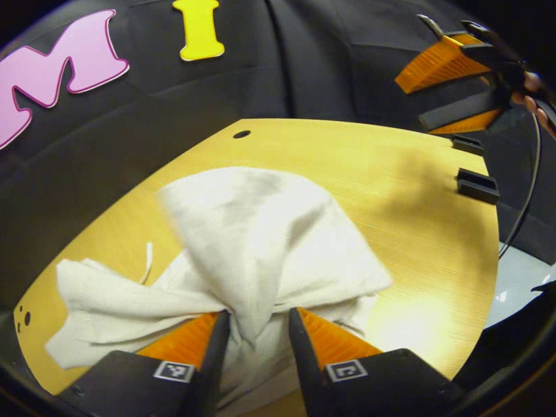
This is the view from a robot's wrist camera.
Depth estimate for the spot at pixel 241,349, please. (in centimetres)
About 11.1 cm

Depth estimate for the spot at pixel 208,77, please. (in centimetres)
About 40.1 cm

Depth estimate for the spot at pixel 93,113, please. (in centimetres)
About 25.6 cm

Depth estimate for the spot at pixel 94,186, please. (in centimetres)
About 33.0 cm

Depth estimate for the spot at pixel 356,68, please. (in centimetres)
About 65.1 cm

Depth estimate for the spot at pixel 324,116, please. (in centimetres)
About 72.8 cm

